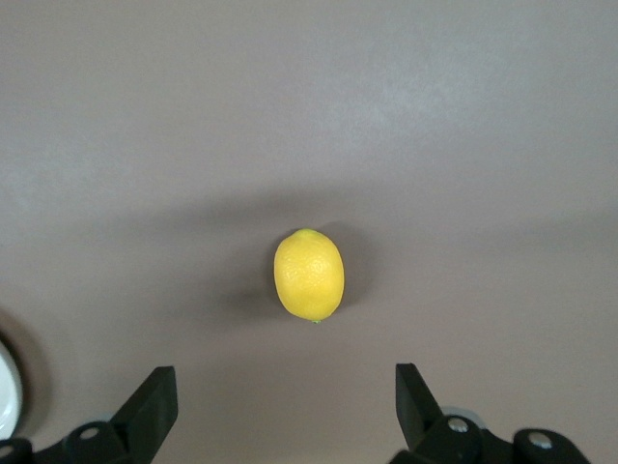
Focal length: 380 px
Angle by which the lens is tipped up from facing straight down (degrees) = 14
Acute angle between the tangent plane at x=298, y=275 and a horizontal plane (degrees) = 15
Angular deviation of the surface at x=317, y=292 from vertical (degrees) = 82
